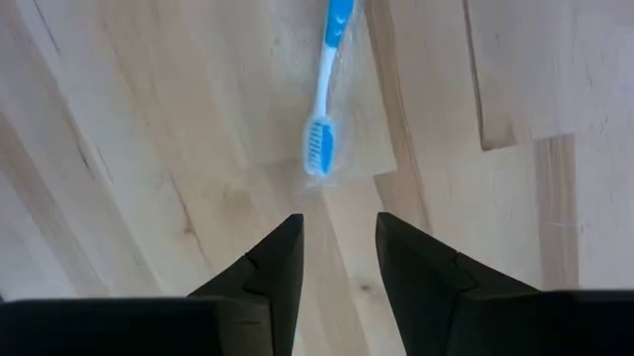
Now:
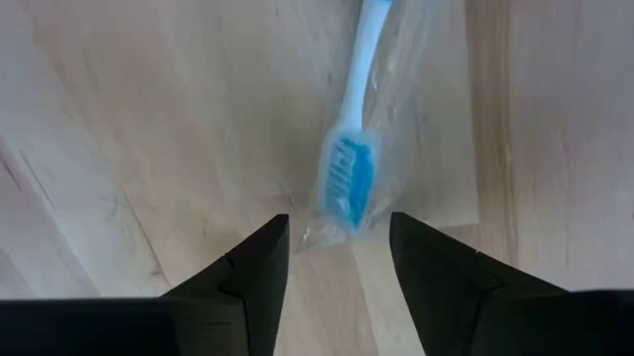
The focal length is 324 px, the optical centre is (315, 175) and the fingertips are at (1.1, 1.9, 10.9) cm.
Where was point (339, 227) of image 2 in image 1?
[315, 181]
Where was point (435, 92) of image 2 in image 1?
[363, 91]
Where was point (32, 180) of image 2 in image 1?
[101, 167]
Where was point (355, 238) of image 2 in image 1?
[325, 186]
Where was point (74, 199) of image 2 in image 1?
[131, 178]
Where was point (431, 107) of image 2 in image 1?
[361, 99]
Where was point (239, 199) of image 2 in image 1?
[248, 167]
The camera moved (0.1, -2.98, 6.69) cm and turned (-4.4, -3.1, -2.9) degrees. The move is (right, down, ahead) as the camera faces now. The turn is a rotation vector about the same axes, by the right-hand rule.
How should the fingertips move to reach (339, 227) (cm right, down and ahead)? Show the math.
Same point in image 1: (315, 181)
Lens distortion: small
Without the rotation = (315, 181) rotated by (4.4, 3.1, 2.9) degrees = (333, 157)
Shift in y = 157 − 227 = -70 px
Pixels from centre = 157 − 175 = -18 px
Depth = (focal length × move down − pixels from centre × move ahead) ÷ shift = (324 × (-2.98) − (-18) × 6.69) ÷ (-70) = (-965.52 − (-120.42)) ÷ (-70) = -845.1 ÷ (-70) = 12.1 cm
Right of the camera = (x − centre x) × depth ÷ focal length = (339 − 315) × 12.1 ÷ 324 = 0.9 cm
Down from the camera = (y − centre y) × depth ÷ focal length = (227 − 175) × 12.1 ÷ 324 = 1.9 cm
Offset = (right, down, depth) − fingertips = (0.9, 1.9, 12.1) − (1.1, 1.9, 10.9) = (-0.2, 0.0, 1.2) cm
Between the fingers? maybe
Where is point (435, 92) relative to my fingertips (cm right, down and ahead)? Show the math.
Same point in image 1: (363, 91)
Lens distortion: small
Without the rotation = (363, 91) rotated by (4.4, 3.1, 2.9) degrees = (387, 66)
Shift in x = 387 − 435 = -48 px
Pixels from centre = 387 − 315 = 72 px
Depth = (focal length × move right − pixels from centre × move ahead) ÷ shift = (324 × 0.1 − 72 × 6.69) ÷ (-48) = (32.4 − 481.68) ÷ (-48) = -449.28 ÷ (-48) = 9.4 cm
Right of the camera = (x − centre x) × depth ÷ focal length = (435 − 315) × 9.4 ÷ 324 = 3.5 cm
Down from the camera = (y − centre y) × depth ÷ focal length = (92 − 175) × 9.4 ÷ 324 = -2.4 cm
Offset = (right, down, depth) − fingertips = (3.5, -2.4, 9.4) − (1.1, 1.9, 10.9) = (2.4, -4.3, -1.5) cm
Between the fingers? no
